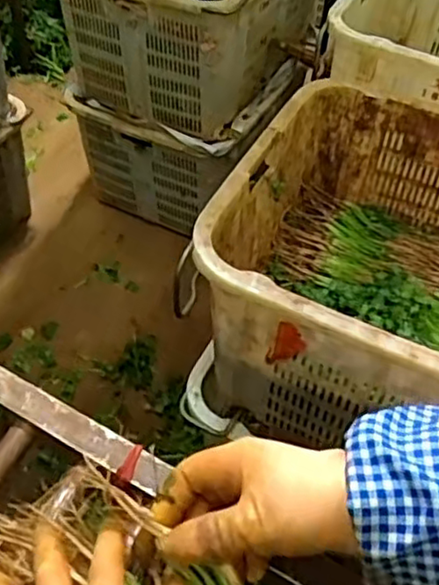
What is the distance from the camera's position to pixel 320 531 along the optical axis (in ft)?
1.256

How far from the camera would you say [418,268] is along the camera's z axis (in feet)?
3.396

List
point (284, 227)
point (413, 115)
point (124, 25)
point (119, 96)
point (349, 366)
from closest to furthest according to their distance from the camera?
point (349, 366) → point (413, 115) → point (284, 227) → point (124, 25) → point (119, 96)

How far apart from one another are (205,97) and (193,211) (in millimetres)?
357

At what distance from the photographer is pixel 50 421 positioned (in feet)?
1.655

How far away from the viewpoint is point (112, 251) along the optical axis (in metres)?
1.705

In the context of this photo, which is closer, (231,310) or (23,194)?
(231,310)

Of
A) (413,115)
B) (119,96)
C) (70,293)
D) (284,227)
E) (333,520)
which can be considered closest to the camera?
(333,520)

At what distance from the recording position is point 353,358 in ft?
2.426

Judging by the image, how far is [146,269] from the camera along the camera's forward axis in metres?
1.676

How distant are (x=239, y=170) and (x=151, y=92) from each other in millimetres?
664

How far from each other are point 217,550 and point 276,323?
422mm

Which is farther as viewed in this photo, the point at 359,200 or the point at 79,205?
the point at 79,205

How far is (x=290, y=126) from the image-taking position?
3.012 ft

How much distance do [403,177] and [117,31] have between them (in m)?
0.696

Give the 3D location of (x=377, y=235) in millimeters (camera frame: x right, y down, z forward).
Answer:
(270, -100, 1092)

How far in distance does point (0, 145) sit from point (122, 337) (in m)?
0.544

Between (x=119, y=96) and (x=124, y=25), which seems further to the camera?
(x=119, y=96)

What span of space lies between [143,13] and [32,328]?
775mm

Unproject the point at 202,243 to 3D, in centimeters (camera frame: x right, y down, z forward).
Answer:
(-2.1, -6.0, 75.9)

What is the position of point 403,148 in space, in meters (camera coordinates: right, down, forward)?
(0.300, -0.235, 1.018)

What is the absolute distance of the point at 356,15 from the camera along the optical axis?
1.369 m

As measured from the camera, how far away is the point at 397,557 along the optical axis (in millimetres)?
369
